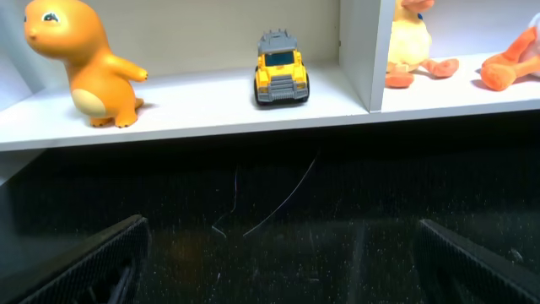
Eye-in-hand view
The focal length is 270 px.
### Horizontally in the image, is the yellow duck on the left or the right of the yellow truck?
right

### Which side of the image would the yellow truck move toward on its way to the orange dinosaur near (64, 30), the left or the right?
left

### Would the yellow truck be narrow enough for fingers opened to 130 mm?
yes

### To head to the yellow truck, should the orange dinosaur move down or up in the image?
down

